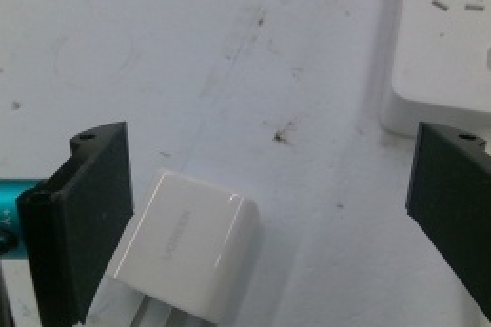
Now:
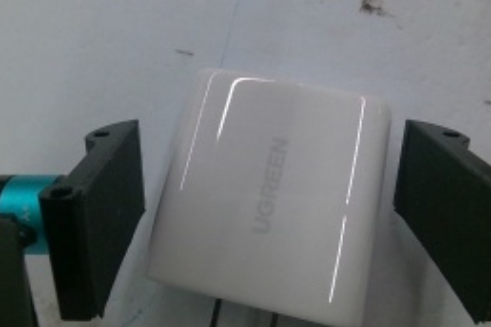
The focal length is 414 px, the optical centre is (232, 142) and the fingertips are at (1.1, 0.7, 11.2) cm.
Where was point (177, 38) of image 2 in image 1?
[162, 145]
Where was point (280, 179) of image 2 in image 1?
[182, 232]
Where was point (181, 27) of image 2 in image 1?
[166, 139]
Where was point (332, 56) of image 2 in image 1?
[250, 166]
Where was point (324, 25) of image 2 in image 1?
[249, 146]
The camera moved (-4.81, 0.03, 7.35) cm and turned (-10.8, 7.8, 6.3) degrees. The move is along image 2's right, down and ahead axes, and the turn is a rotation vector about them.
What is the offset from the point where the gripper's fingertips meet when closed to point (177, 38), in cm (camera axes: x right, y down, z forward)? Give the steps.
In image 1: (162, 145)
Lens distortion: small
With the camera's turn undone = (162, 145) rotated by (10.8, -7.8, -6.3) degrees = (97, 76)
Parallax in x = 97 - 177 = -80 px
Pixels from centre = 97 - 232 = -135 px
Depth = (focal length * move right - pixels from centre * move ahead) / parallax = (414 * (-4.81) - (-135) * 7.35) / (-80) = (-1991.34 - (-992.25)) / (-80) = -999.09 / (-80) = 12.5 cm
Right of the camera = (x - centre x) * depth / focal length = (177 - 232) * 12.5 / 414 = -1.7 cm
Down from the camera = (y - centre y) * depth / focal length = (38 - 142) * 12.5 / 414 = -3.1 cm
Offset = (right, down, depth) - fingertips = (-1.7, -3.1, 12.5) - (1.1, 0.7, 11.2) = (-2.8, -3.8, 1.3) cm
Between the fingers? no
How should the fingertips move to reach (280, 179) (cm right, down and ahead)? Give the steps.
In image 1: (182, 232)
Lens distortion: small
With the camera's turn undone = (182, 232) rotated by (10.8, -7.8, -6.3) degrees = (131, 162)
Parallax in x = 131 - 280 = -149 px
Pixels from centre = 131 - 232 = -101 px
Depth = (focal length * move right - pixels from centre * move ahead) / parallax = (414 * (-4.81) - (-101) * 7.35) / (-149) = (-1991.34 - (-742.35)) / (-149) = -1248.99 / (-149) = 8.4 cm
Right of the camera = (x - centre x) * depth / focal length = (280 - 232) * 8.4 / 414 = 1.0 cm
Down from the camera = (y - centre y) * depth / focal length = (179 - 142) * 8.4 / 414 = 0.8 cm
Offset = (right, down, depth) - fingertips = (1.0, 0.8, 8.4) - (1.1, 0.7, 11.2) = (-0.1, 0.1, -2.8) cm
Between the fingers? maybe
